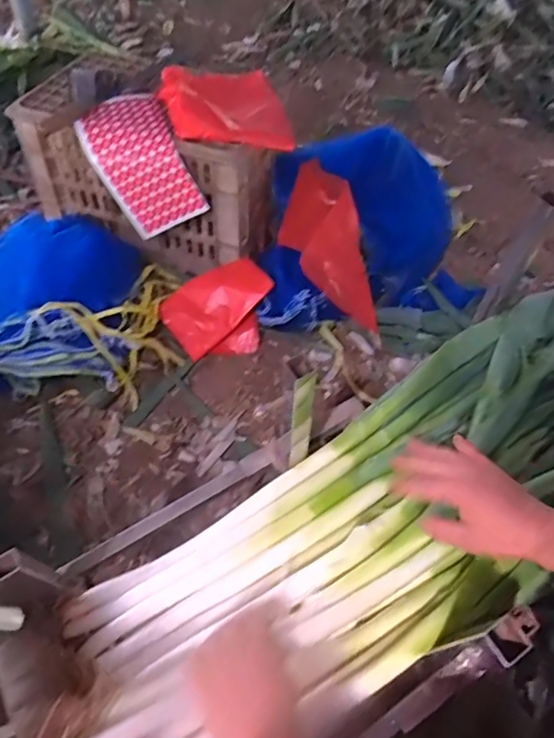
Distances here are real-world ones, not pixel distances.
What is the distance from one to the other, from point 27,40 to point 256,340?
1.41 metres

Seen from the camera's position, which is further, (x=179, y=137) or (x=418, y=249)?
(x=418, y=249)

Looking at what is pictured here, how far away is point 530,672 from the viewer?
2.382 ft

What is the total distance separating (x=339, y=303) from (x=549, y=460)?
0.49 m

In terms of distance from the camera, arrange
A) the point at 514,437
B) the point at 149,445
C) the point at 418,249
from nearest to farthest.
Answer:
the point at 514,437
the point at 149,445
the point at 418,249

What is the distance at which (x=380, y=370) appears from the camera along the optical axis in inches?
38.79

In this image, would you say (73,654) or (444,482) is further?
(73,654)

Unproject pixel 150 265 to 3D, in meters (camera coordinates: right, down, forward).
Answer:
(-0.267, -0.219, 1.085)

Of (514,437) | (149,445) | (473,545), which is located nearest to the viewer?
(473,545)

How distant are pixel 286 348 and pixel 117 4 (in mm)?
1893

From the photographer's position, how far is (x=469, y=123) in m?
1.71

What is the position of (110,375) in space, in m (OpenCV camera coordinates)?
(-0.305, 0.011, 0.949)

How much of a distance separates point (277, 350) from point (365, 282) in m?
0.23

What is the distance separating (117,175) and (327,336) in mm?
509

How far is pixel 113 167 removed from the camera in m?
0.97

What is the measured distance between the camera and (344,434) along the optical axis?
68.5cm

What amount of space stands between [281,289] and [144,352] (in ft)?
0.96

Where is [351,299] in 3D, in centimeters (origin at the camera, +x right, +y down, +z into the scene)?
(14.4, -13.5, 99.5)

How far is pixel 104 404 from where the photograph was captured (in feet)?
3.14

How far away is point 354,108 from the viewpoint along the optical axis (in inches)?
69.81

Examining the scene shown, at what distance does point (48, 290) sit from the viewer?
99.4cm

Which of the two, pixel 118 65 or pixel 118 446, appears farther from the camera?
pixel 118 65

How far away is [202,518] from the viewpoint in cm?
84.0
